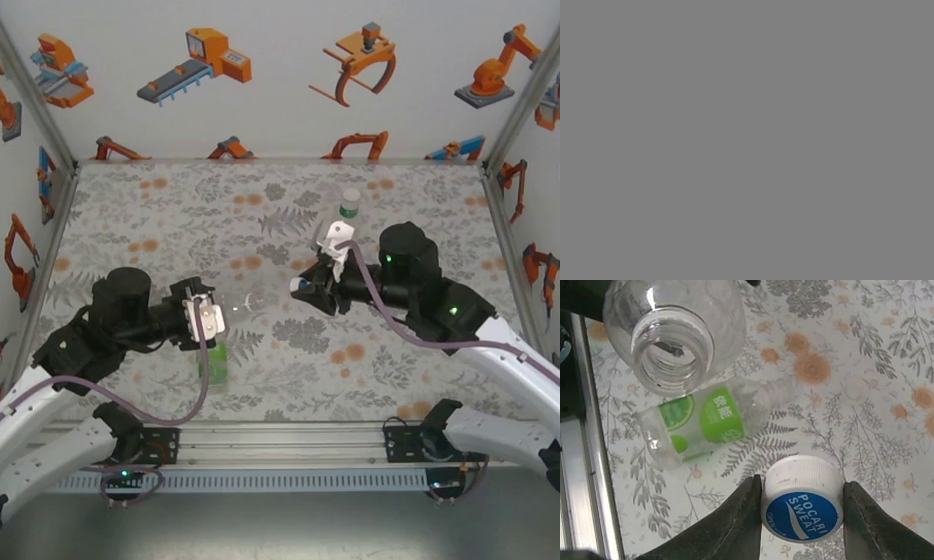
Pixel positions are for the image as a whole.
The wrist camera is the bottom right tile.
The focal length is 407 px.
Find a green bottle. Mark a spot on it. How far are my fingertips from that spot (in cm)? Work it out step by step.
Where the fingertips would meet: at (803, 490), depth ≈ 14.9 cm
Green bottle: at (695, 424), depth ≈ 40.5 cm
Forward = object depth − fingertip depth = 40.5 − 14.9 = 25.6 cm
Right of the fingertips ≈ -11.1 cm
Down from the fingertips ≈ -3.2 cm
Total distance = √(forward² + right² + down²) = √(25.6² + (-11.1)² + (-3.2)²) = 28.1 cm
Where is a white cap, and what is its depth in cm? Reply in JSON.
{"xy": [804, 511], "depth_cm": 13.7}
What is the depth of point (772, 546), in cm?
41.9
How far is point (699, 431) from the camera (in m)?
0.405
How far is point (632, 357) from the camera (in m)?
0.158
